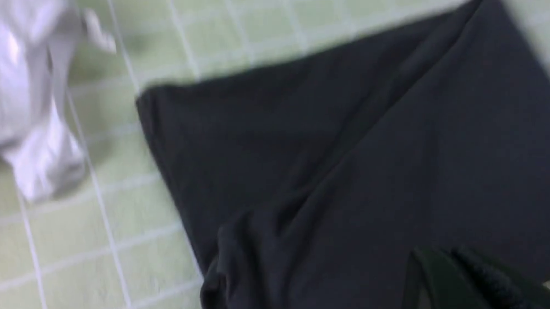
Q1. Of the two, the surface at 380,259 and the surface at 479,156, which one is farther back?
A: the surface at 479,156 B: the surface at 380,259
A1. A

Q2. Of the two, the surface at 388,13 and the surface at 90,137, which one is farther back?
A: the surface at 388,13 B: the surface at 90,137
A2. A

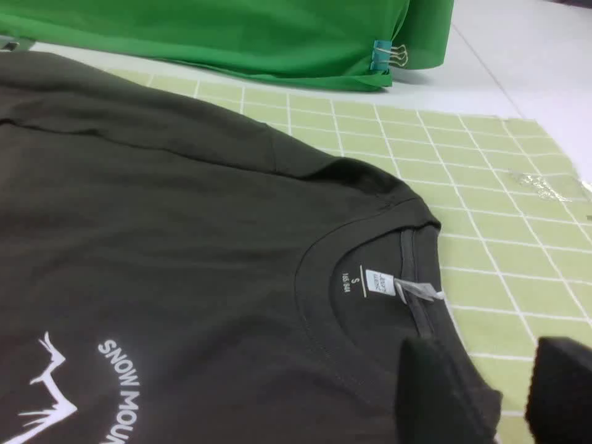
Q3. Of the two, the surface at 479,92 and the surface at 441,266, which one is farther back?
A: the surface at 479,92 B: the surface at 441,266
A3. A

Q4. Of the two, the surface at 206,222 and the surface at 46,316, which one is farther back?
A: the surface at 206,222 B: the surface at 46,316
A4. A

